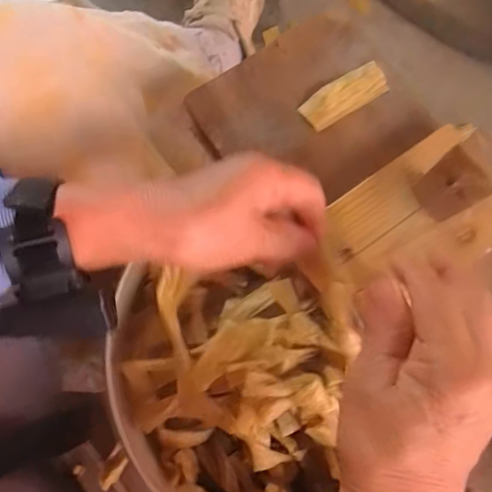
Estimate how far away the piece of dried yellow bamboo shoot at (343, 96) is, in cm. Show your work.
Edges: (304, 119), (384, 72)
Real size ≈ 7.6 cm
Size in pixels = √((384 − 304)² + (119 − 72)²) = 93 px
Focal length ≈ 520 px
Depth = focal length × real size / size in pixels = 520 × 7.6 / 93 = 42.5 cm
